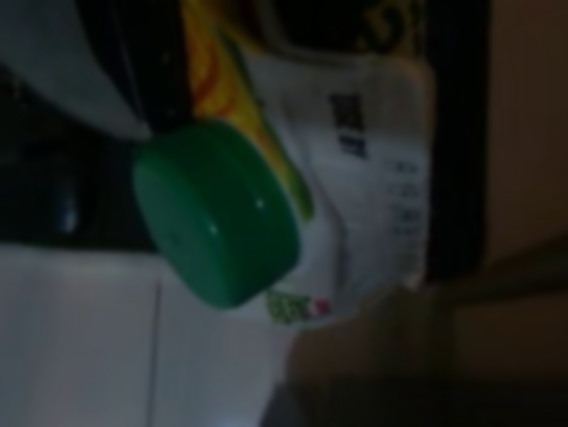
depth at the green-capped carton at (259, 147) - 8.0 cm.
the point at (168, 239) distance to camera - 9.1 cm.
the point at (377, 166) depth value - 7.7 cm.
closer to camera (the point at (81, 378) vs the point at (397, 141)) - The point at (397, 141).
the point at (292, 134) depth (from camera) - 7.7 cm.
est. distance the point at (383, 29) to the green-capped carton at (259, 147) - 2.4 cm.
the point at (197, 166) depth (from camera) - 7.9 cm.
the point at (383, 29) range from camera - 7.1 cm.
